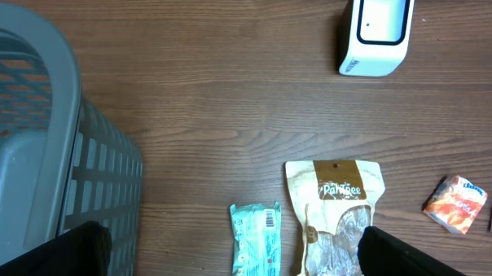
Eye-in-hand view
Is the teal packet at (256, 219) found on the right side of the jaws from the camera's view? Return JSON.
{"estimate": true}

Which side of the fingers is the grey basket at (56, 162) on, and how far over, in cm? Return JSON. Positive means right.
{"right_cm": -8.7}

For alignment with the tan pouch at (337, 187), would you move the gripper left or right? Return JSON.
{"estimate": "right"}

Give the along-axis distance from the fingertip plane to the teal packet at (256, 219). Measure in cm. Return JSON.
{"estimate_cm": 23.5}

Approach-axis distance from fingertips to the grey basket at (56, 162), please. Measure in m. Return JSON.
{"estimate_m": 0.043}

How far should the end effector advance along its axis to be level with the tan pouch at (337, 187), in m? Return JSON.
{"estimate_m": 0.252}

